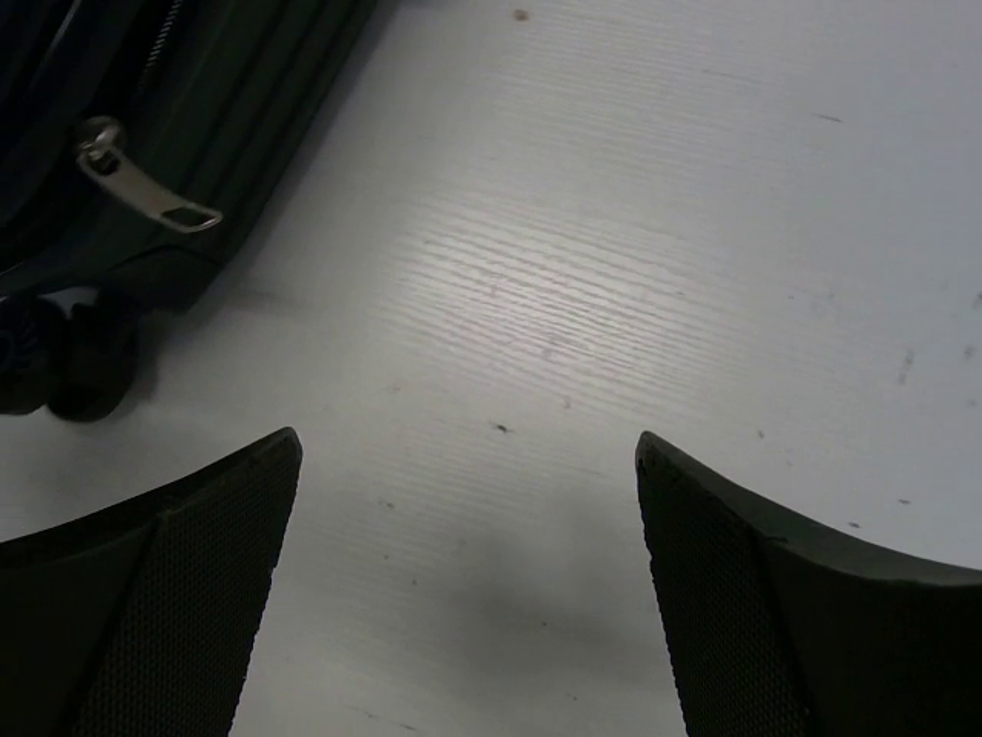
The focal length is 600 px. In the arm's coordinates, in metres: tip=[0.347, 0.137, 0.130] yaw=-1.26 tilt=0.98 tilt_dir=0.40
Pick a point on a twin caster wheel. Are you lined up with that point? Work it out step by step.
Twin caster wheel: pixel (69, 364)
Spot straight below the gripper: (509, 439)
Gap right in the image ≈ -0.184 m
Gap up in the image ≈ 0.030 m
Image right, in the arm's axes = (cos(yaw), sin(yaw)) = (cos(-1.26), sin(-1.26)) = (0.306, -0.952)
Image up, in the arm's axes = (-sin(yaw), cos(yaw)) = (0.952, 0.306)
Move = gap right × image right + gap up × image up = -0.184 × (0.306, -0.952) + 0.030 × (0.952, 0.306) = (-0.028, 0.184) m
New position = tip + move = (0.347, 0.137) + (-0.028, 0.184) = (0.319, 0.321) m
Distance to move = √((-0.028)² + 0.184²) = 0.186 m
Lined up (within 0.02 m)? 0.186 ≥ 0.02, so no
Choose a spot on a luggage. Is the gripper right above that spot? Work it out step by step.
Luggage: pixel (155, 115)
Spot straight below the gripper: (509, 439)
Gap right in the image ≈ -0.100 m
Gap up in the image ≈ 0.099 m
Image right, in the arm's axes = (cos(yaw), sin(yaw)) = (cos(-1.26), sin(-1.26)) = (0.306, -0.952)
Image up, in the arm's axes = (-sin(yaw), cos(yaw)) = (0.952, 0.306)
Move = gap right × image right + gap up × image up = -0.100 × (0.306, -0.952) + 0.099 × (0.952, 0.306) = (0.064, 0.125) m
New position = tip + move = (0.347, 0.137) + (0.064, 0.125) = (0.411, 0.262) m
Distance to move = √(0.064² + 0.125²) = 0.140 m
Lined up (within 0.02 m)? 0.140 ≥ 0.02, so no
